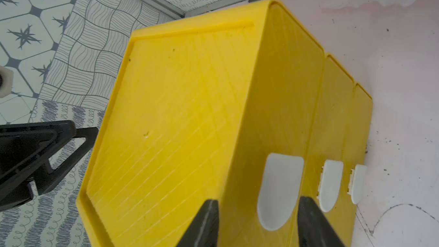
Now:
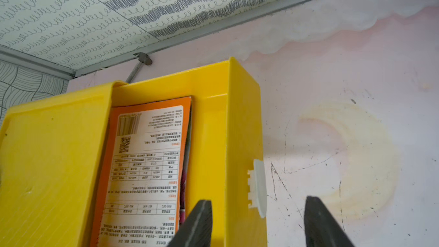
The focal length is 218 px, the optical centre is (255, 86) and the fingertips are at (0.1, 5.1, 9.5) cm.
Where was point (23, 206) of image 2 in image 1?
[139, 153]
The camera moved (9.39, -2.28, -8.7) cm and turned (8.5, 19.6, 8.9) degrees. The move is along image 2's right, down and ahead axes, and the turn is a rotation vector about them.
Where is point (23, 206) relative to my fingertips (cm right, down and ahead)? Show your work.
In image 1: (139, 153)
Lens distortion: small, but non-square pixels can throw off triangulation
Depth by eye: about 20.9 cm
Right of the camera: about -22.3 cm
Down from the camera: about 10.7 cm
From the fingertips = (right, down, depth) - fingertips = (-22.3, 10.7, 20.9) - (0.1, 5.1, 9.5) = (-22.4, 5.6, 11.4) cm
If I closed now, would that point be between the fingertips? no
